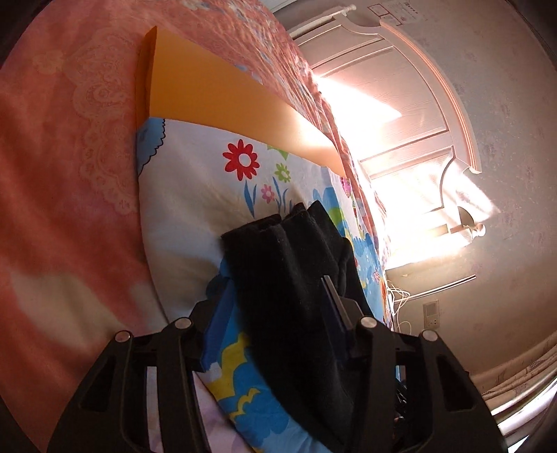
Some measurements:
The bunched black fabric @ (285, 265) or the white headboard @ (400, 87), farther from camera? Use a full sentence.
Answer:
Comparing how far the bunched black fabric @ (285, 265) and the white headboard @ (400, 87) are from the camera, the farther is the white headboard.
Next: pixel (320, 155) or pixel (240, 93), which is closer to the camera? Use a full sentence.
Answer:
Weighing pixel (320, 155) against pixel (240, 93) for camera distance, the nearer is pixel (240, 93).
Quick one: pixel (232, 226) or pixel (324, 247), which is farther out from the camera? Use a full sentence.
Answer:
In terms of distance to the camera, between pixel (324, 247) and pixel (232, 226) the larger belongs to pixel (324, 247).
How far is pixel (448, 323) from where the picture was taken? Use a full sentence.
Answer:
As far as I can tell, pixel (448, 323) is 784 mm from the camera.
